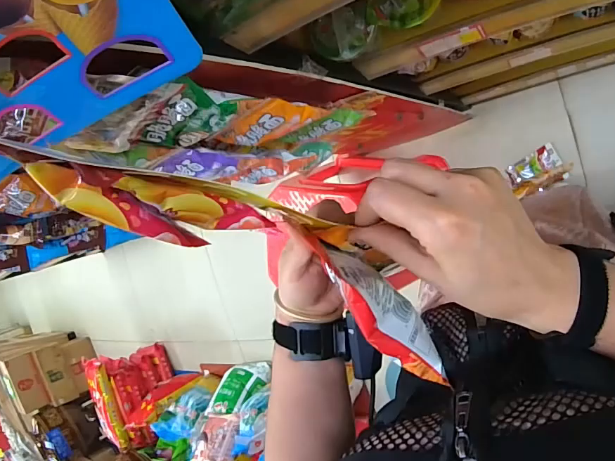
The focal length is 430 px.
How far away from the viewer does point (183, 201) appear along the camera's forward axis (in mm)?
207

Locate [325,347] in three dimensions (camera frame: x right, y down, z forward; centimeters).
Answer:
(1.3, 10.6, 38.6)

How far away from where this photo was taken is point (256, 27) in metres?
0.36

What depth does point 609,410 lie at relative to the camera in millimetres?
175

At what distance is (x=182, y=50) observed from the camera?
0.22m

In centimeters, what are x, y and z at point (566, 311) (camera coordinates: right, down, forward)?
(14.5, 5.0, 21.2)

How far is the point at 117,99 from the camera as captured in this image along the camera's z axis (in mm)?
240

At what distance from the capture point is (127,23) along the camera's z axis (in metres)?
0.19

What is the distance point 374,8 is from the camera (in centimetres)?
46.6

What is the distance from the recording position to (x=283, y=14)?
13.62 inches

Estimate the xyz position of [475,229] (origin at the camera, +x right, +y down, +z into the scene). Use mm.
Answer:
(83, 0, 203)

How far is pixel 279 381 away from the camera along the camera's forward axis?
39.1cm
